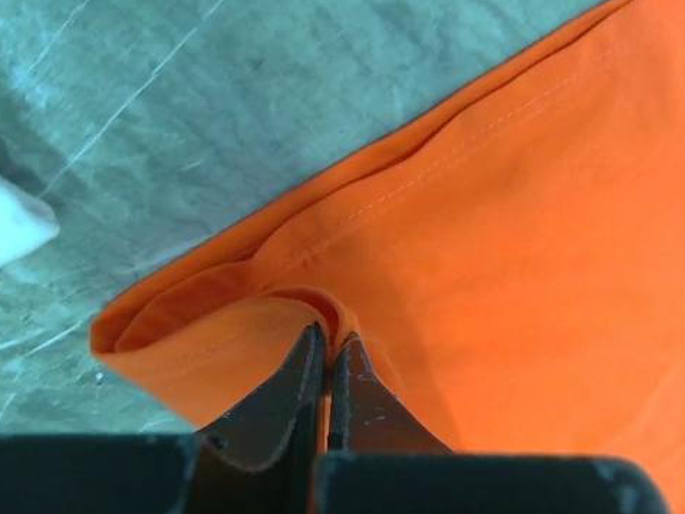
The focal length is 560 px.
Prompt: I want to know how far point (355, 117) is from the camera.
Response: Approximately 183mm

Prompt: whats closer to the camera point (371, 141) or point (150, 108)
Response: Point (150, 108)

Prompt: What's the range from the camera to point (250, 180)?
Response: Approximately 182mm

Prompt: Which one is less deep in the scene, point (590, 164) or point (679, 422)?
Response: Point (590, 164)

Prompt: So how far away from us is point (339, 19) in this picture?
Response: Approximately 166mm

